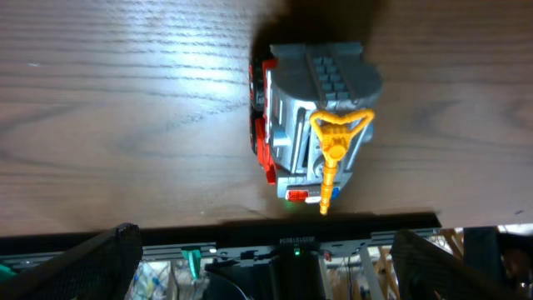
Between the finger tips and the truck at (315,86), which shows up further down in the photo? In the photo, the finger tips appear further down.
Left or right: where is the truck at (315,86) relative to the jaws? From what I can see, right.
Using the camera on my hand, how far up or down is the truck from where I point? Looks like 4.9 centimetres up.
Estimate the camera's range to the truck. Roughly 11.0 centimetres.
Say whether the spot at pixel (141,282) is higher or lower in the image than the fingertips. In the image, the spot at pixel (141,282) appears lower than the fingertips.
